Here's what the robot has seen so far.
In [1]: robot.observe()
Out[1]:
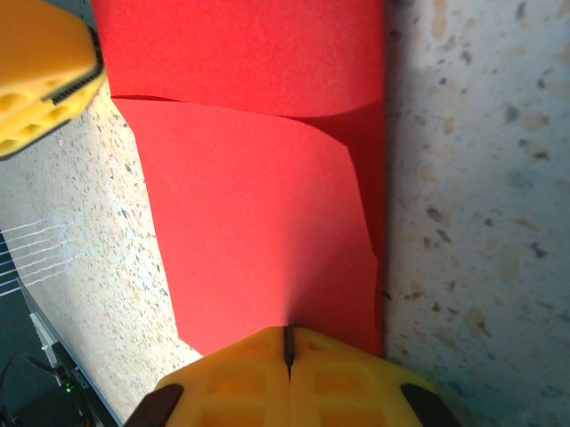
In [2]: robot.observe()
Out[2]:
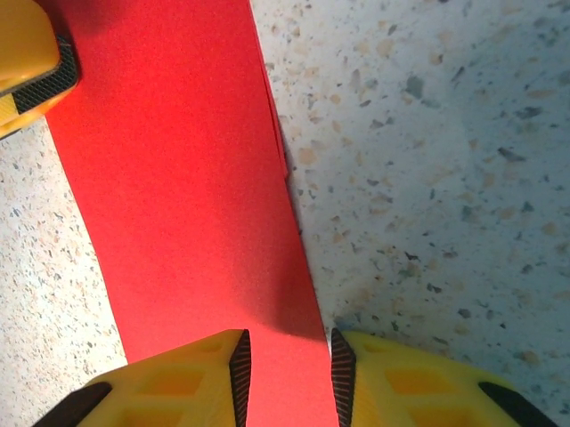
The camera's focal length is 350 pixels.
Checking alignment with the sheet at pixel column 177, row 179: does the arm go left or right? left
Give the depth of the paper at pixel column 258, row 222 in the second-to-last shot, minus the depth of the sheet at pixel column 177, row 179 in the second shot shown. -2.1 cm
